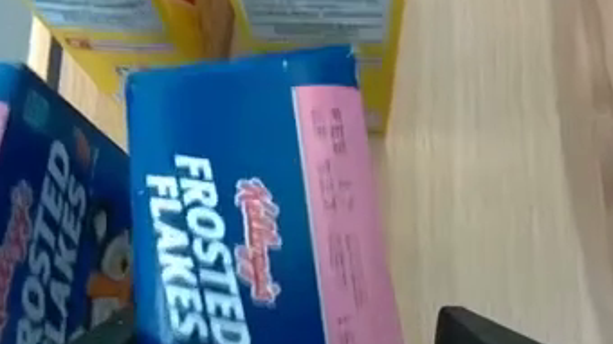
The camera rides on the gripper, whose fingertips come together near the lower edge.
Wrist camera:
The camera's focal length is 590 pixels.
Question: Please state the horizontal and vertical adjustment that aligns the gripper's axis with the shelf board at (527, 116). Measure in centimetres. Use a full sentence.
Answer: Aligning the claw with the shelf board at (527, 116) in the tool frame takes 9.2cm right and 2.2cm up.

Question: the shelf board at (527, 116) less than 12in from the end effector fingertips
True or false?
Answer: True.

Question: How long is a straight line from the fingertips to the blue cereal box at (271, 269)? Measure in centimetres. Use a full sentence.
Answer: The blue cereal box at (271, 269) sits 2.6cm from the gripper's fingertips.

